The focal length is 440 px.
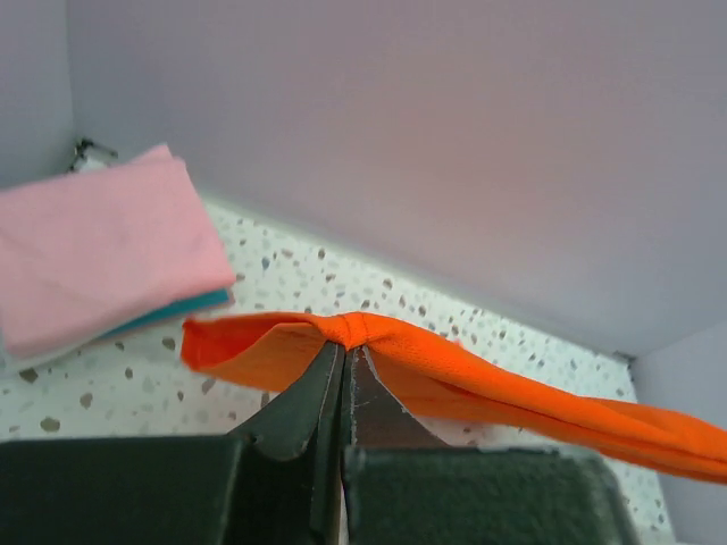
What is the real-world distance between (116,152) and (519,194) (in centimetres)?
63.5

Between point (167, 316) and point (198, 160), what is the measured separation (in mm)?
268

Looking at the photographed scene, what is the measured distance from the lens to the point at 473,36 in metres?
0.50

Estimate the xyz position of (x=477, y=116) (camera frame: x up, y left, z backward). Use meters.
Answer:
(0.210, -0.141, -0.580)

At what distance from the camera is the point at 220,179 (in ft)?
2.35

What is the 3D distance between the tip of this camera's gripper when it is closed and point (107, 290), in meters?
0.41

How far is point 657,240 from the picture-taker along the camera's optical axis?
71.4cm

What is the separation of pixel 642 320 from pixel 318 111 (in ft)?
2.48

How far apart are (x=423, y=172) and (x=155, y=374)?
0.46m

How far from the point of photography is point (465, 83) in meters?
0.55

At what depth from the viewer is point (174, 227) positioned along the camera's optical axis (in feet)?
1.71

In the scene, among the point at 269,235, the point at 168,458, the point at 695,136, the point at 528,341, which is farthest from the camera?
the point at 528,341

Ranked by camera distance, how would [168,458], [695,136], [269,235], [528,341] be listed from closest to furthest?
[168,458], [695,136], [269,235], [528,341]

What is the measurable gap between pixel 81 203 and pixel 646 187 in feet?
2.43

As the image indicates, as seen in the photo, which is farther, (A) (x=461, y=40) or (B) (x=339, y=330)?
(A) (x=461, y=40)

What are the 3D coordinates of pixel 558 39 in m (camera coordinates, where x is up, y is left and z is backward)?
(0.268, -0.212, -0.495)

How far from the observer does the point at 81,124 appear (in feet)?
2.17

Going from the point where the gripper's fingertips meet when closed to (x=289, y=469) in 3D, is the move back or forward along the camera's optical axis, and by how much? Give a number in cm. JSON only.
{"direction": "back", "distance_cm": 10.6}

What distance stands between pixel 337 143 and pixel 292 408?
0.59 metres

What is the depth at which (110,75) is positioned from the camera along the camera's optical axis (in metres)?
0.59

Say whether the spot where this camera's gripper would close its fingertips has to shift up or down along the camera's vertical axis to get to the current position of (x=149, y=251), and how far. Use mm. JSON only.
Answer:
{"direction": "up", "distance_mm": 52}

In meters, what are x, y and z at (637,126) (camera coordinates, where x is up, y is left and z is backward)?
(0.193, -0.345, -0.565)

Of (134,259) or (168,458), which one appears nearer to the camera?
(168,458)

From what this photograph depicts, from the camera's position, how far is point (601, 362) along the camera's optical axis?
0.93 meters

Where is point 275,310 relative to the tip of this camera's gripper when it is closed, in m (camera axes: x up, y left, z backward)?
(-0.027, 0.134, -0.511)

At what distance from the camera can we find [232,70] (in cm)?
56.9

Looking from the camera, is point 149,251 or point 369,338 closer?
point 369,338
